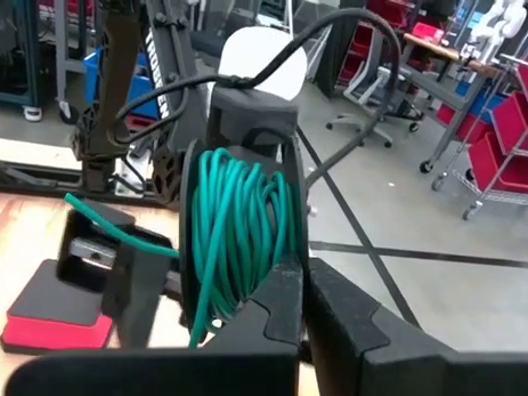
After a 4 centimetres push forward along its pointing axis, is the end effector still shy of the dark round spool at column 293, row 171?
nope

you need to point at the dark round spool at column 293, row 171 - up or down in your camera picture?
up

